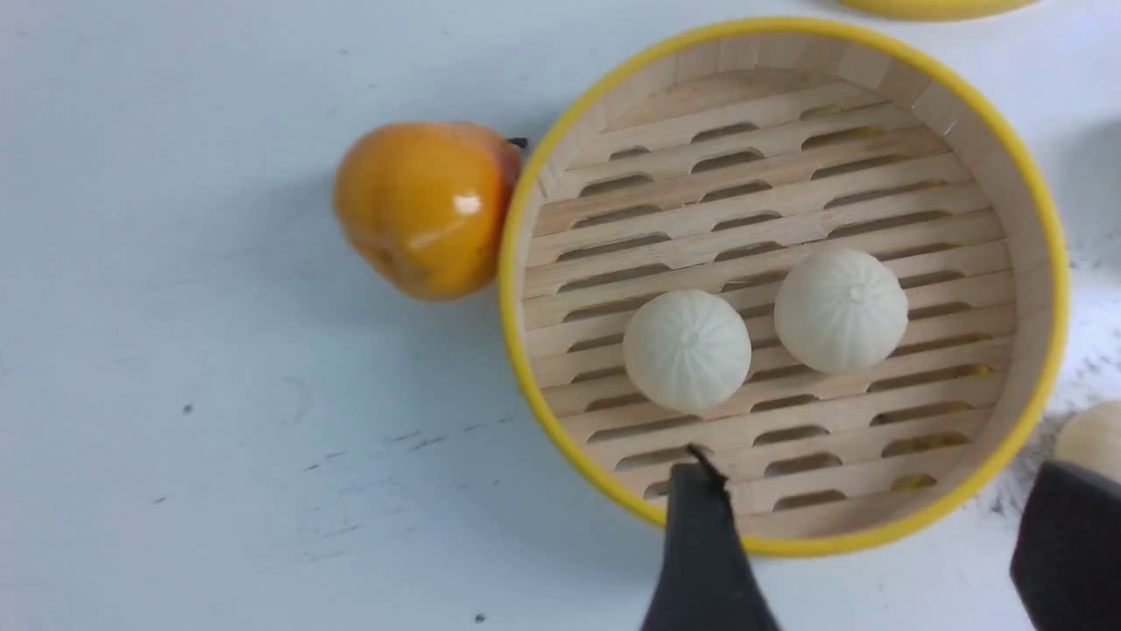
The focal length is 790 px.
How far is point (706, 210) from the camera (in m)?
0.344
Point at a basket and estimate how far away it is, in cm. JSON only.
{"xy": [780, 138], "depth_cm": 34.4}
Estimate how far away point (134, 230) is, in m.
0.406
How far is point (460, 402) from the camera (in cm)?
37.5
